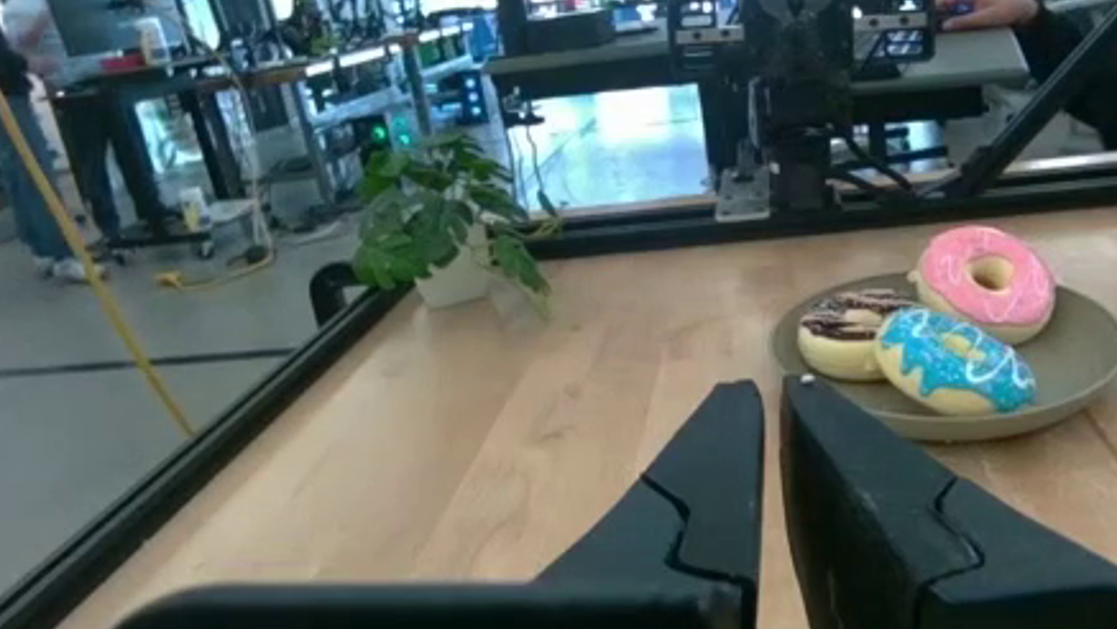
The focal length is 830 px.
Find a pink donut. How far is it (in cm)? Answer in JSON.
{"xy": [987, 282], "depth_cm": 49.2}
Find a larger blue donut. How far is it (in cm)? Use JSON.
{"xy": [936, 346], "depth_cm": 40.6}
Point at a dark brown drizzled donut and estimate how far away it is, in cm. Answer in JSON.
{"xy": [826, 323], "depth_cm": 48.7}
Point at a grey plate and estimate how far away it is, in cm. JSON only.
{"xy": [1077, 351], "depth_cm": 44.8}
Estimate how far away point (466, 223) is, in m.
0.626
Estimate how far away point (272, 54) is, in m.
3.363
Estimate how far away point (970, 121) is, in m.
1.049
